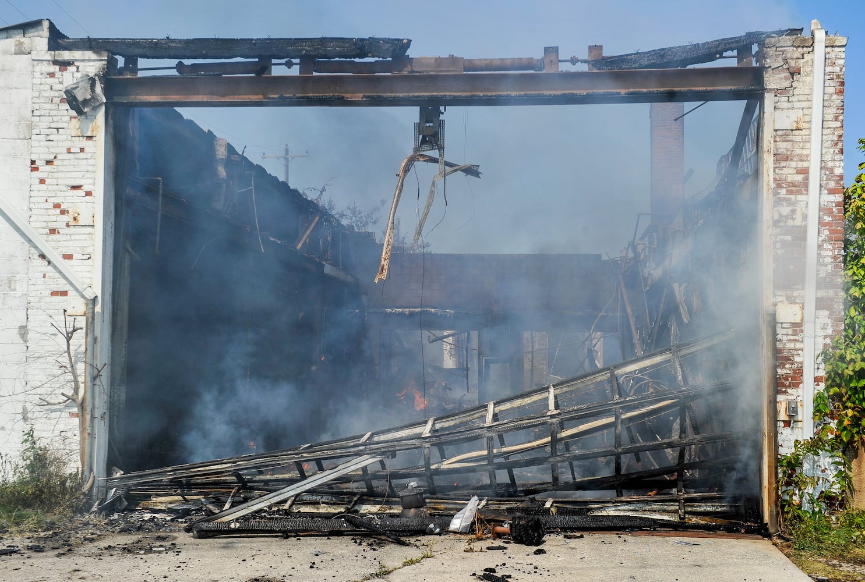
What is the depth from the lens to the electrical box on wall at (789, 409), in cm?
577.0
